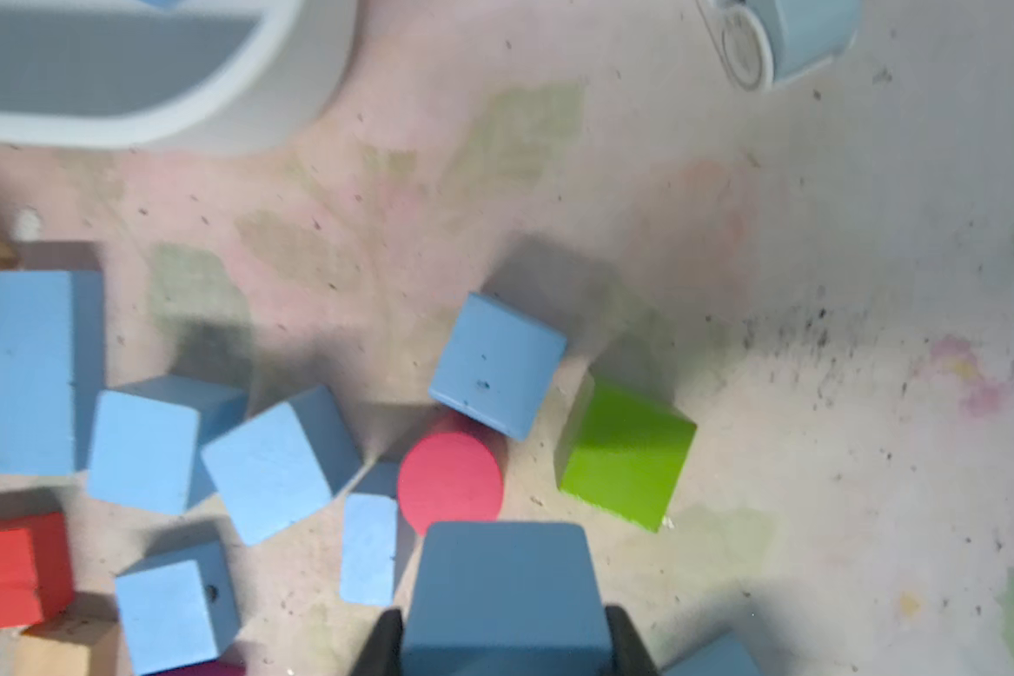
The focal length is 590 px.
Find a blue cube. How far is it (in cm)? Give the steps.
Location: (503, 352)
Endpoints: (474, 419), (520, 314)
Size in the image = √((520 - 474)² + (419 - 314)²) = 115 px
True size ≈ 3.0 cm
Depth = focal length × true size / size in the image = 590 × 3.0 / 115 = 15.4 cm
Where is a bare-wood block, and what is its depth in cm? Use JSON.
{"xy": [69, 649], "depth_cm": 18.6}
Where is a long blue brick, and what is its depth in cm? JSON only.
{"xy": [45, 308], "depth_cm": 18.3}
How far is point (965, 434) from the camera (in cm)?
18.4
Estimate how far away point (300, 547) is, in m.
0.196
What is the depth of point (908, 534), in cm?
18.5
